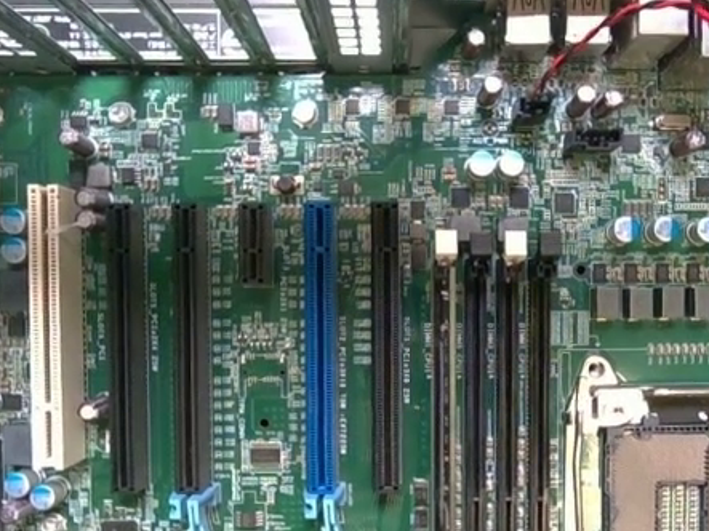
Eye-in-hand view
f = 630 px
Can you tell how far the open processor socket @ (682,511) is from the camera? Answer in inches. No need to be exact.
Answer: 8 inches
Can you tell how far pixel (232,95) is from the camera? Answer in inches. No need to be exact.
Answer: 8 inches
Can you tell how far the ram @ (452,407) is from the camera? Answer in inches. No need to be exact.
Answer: 8 inches
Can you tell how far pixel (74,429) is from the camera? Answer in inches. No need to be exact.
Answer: 8 inches
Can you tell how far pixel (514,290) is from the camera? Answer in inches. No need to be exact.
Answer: 8 inches
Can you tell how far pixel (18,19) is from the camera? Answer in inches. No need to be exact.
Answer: 7 inches
